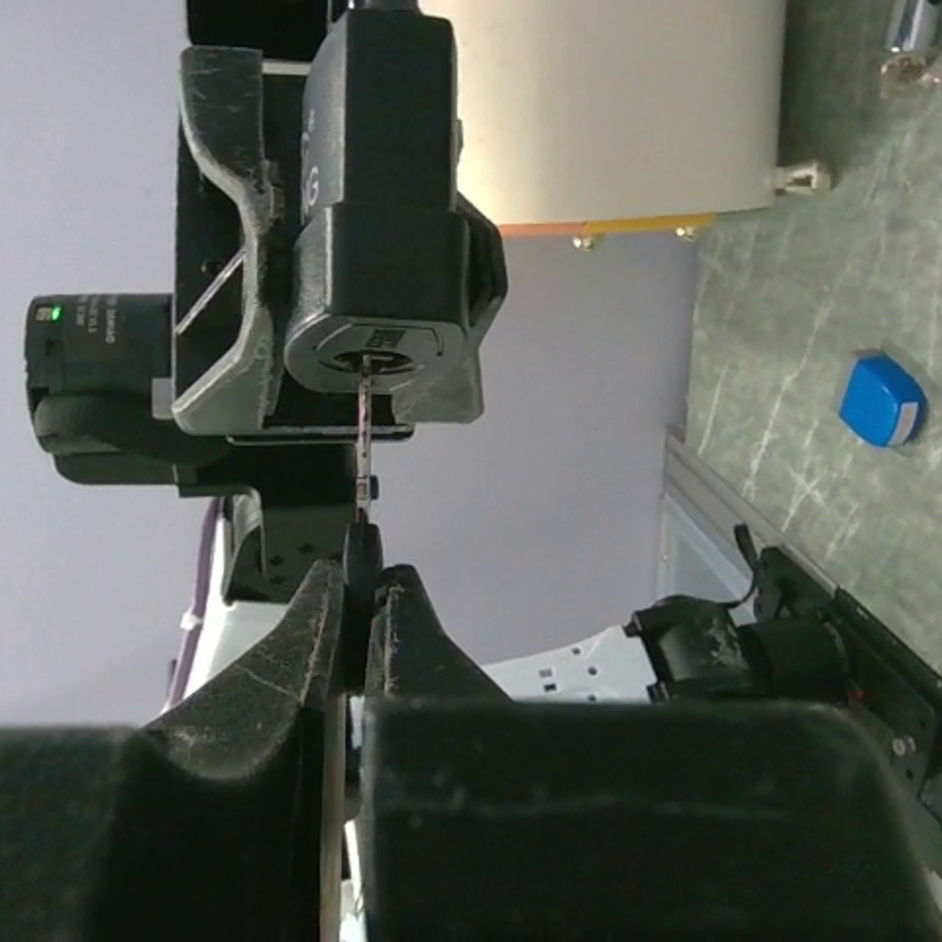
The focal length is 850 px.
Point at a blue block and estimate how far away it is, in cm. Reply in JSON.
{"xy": [880, 411], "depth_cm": 49.2}
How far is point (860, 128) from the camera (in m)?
0.51
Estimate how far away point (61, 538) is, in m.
0.79
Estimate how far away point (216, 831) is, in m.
0.05
